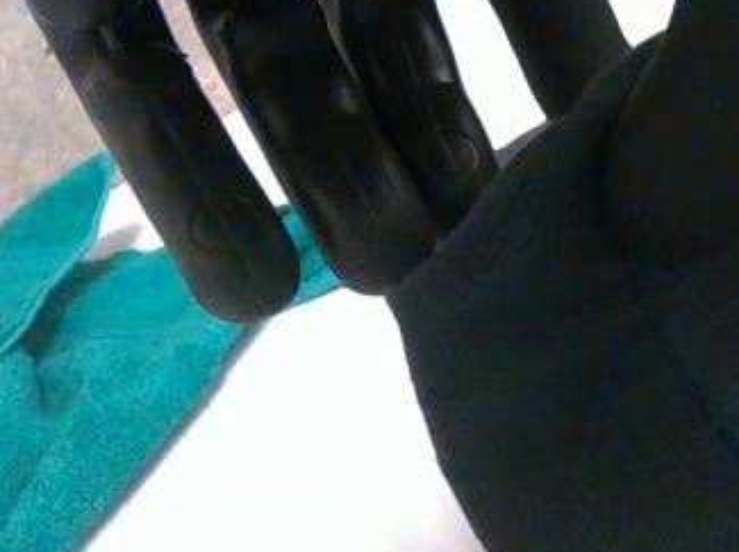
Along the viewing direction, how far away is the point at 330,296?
I'd estimate 14.9 inches.
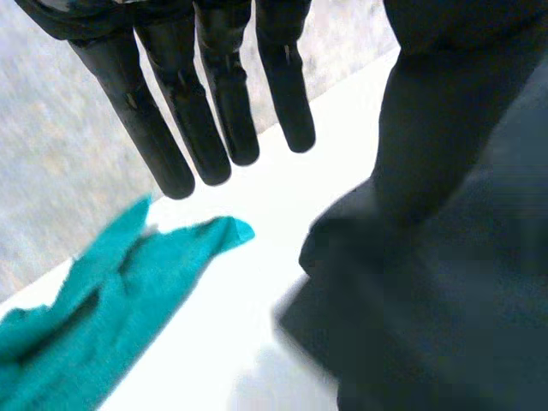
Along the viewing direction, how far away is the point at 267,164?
I'd estimate 21.4 inches.
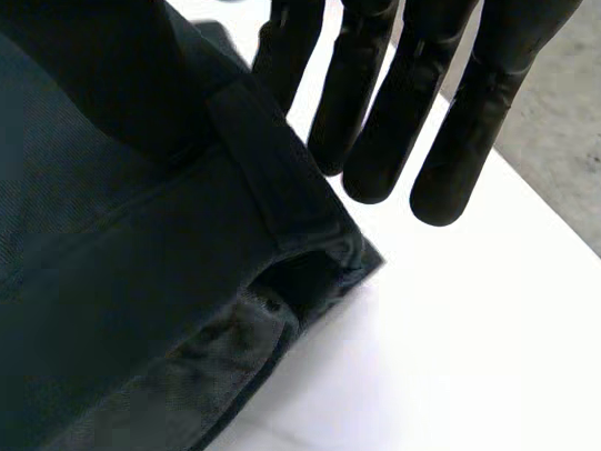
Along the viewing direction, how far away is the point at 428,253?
I'd estimate 14.0 inches.
